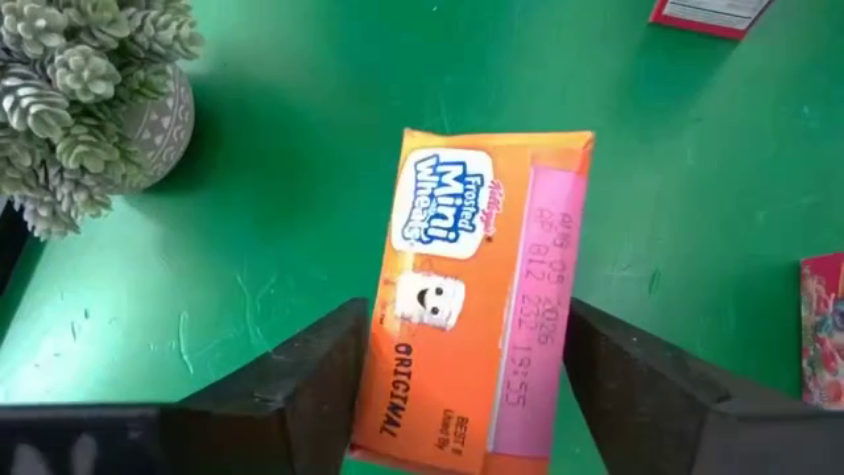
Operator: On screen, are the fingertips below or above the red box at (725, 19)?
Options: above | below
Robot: below
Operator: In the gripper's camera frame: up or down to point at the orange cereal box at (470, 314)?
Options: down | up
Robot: up
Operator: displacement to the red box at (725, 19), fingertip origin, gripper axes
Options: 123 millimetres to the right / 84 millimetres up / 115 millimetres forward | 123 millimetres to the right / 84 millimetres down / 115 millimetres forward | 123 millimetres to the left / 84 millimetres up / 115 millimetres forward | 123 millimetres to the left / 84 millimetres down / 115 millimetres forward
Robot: 123 millimetres to the right / 84 millimetres up / 115 millimetres forward
